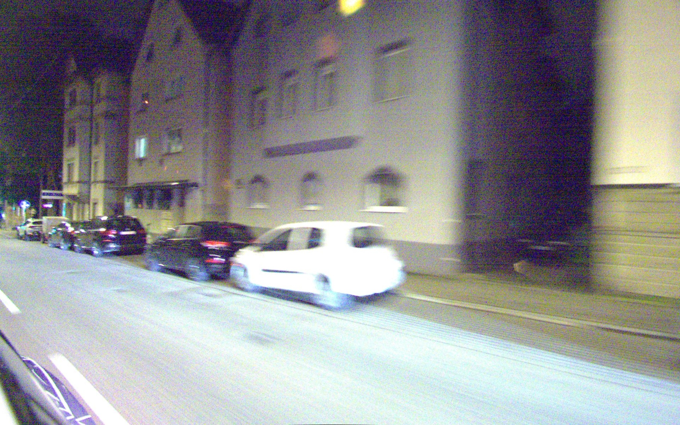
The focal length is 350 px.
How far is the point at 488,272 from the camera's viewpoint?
364 inches

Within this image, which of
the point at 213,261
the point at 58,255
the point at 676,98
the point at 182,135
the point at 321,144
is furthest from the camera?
the point at 182,135

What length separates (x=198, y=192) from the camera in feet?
55.9

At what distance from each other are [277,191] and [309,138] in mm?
2575

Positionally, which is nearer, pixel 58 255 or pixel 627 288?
pixel 627 288

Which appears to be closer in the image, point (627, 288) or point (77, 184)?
point (627, 288)

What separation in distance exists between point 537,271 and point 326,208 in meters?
6.15

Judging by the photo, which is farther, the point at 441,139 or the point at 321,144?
the point at 321,144

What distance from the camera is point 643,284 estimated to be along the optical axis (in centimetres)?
625

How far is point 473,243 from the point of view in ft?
32.2

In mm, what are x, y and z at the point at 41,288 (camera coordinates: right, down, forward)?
(-6361, 1618, 7657)

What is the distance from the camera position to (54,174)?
4216 cm

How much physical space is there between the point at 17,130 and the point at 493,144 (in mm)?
42733

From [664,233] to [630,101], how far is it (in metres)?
2.36

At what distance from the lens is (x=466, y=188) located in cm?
895

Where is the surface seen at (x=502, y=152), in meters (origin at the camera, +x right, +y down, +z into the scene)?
(5.49, -1.86, 11.57)

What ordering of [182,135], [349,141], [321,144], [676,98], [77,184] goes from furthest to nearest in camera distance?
[77,184]
[182,135]
[321,144]
[349,141]
[676,98]

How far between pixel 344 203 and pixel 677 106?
24.3ft

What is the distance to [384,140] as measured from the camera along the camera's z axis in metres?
9.81

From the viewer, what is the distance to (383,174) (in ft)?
34.3

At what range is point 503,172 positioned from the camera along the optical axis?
11.7 m

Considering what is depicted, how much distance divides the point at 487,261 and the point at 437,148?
412 centimetres

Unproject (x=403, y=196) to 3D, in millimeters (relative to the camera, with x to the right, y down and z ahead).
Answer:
(1828, -384, 9323)
